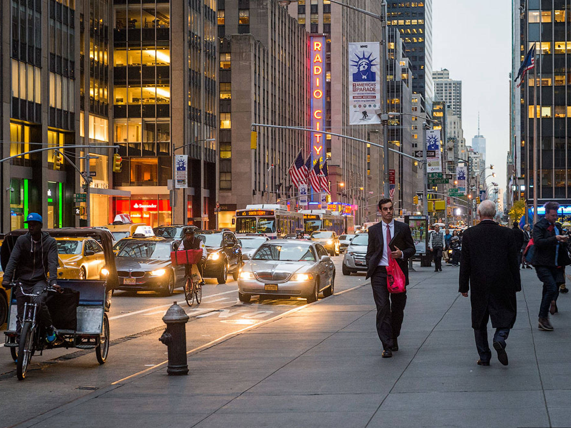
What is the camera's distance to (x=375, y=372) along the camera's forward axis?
9202mm

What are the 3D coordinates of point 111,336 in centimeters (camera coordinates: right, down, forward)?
(-300, 212, 1382)

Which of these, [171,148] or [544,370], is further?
[171,148]

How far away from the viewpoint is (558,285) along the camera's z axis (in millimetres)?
13242

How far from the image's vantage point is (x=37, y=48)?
186 ft

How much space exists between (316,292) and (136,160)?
56.5 m

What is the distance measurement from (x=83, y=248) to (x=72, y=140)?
4353cm

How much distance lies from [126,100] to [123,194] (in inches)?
351

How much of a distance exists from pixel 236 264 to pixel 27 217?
2044 centimetres

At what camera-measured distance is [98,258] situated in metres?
21.1

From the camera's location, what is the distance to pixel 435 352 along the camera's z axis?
10522 millimetres

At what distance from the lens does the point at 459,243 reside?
131ft

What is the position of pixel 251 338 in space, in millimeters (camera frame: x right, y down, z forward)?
(-541, 1987, 12802)

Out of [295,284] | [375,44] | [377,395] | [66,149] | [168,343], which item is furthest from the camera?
[66,149]

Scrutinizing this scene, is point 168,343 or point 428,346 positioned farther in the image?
point 428,346

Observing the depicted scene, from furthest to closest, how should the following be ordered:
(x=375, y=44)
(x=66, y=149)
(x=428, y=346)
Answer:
(x=66, y=149) → (x=375, y=44) → (x=428, y=346)

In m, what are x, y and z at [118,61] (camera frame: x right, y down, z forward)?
(-15.46, -14.11, 74.26)

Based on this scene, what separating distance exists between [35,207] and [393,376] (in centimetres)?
5178

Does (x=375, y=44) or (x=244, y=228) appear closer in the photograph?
(x=375, y=44)

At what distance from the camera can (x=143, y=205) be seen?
74492 mm

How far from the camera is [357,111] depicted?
101 feet

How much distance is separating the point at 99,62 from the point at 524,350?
216 ft

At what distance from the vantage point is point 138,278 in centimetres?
2185
